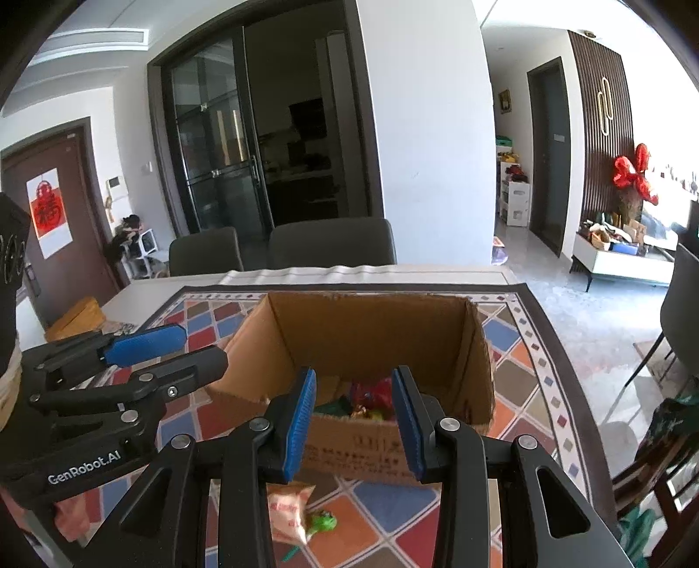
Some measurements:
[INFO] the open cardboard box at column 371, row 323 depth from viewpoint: 297 mm
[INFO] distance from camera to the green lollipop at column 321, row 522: 192 mm
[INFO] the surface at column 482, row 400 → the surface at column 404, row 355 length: 140 mm
